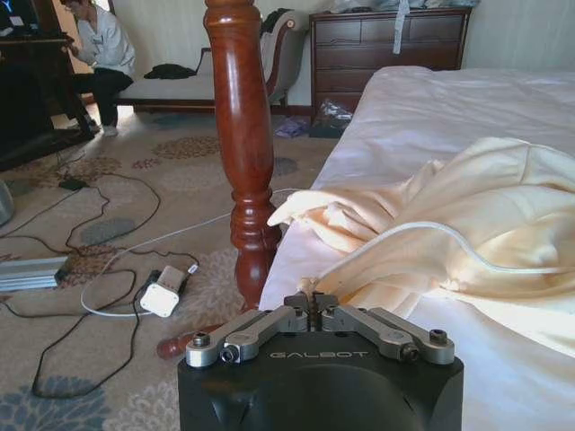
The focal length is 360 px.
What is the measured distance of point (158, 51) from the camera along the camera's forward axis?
3.662 m

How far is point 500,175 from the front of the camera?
28.2cm

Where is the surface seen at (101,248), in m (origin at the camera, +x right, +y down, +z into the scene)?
(-0.808, 0.120, 1.509)

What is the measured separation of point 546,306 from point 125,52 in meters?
3.637

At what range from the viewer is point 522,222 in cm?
25.9

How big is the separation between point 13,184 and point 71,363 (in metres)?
1.738

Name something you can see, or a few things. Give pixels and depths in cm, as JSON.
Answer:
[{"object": "bed", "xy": [432, 100], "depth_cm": 92.8}, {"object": "clothes", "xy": [466, 224], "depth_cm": 26.1}, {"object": "cream shirt", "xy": [448, 242], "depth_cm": 25.2}]

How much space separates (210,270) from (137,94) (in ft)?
8.157

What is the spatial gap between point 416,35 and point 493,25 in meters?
0.791

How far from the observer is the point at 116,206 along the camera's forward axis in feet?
6.091

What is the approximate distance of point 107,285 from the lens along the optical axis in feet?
4.227

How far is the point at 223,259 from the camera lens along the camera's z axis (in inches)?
55.31

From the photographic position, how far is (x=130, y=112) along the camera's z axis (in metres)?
3.947

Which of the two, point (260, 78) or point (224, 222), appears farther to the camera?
point (224, 222)

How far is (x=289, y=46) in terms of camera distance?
2.819 m

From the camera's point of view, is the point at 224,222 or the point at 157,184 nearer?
the point at 224,222

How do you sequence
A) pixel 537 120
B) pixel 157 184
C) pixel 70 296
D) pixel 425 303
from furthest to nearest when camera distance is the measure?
pixel 157 184, pixel 70 296, pixel 537 120, pixel 425 303

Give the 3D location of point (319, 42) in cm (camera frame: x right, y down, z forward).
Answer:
(24.0, -142.9, 283.3)
